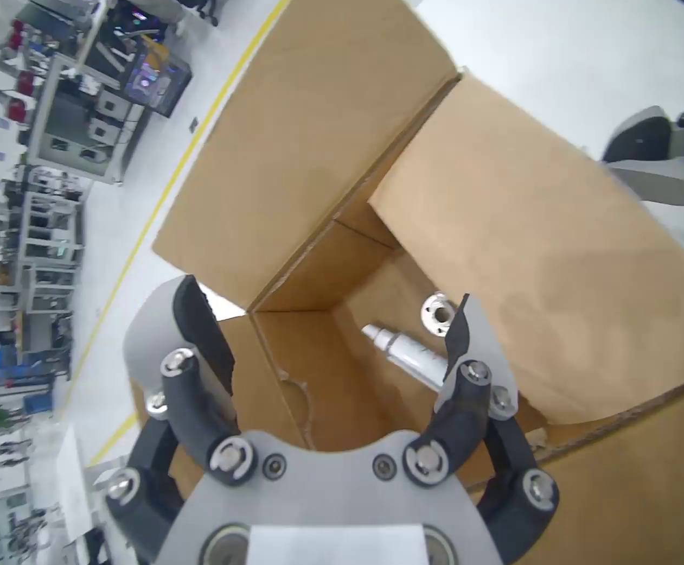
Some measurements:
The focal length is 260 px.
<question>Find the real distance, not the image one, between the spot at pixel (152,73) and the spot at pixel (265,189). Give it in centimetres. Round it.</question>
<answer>I get 276 cm.</answer>
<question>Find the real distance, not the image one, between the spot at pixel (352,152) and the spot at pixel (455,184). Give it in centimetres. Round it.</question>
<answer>I get 10 cm.</answer>
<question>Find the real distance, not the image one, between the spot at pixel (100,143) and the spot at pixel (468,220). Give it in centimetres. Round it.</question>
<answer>I get 369 cm.</answer>
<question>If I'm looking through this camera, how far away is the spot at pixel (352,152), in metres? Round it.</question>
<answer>Around 0.24 m.</answer>
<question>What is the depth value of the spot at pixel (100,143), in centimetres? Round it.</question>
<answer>Depth: 243 cm.</answer>
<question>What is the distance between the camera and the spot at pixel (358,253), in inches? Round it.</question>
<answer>Maybe 13 in.</answer>
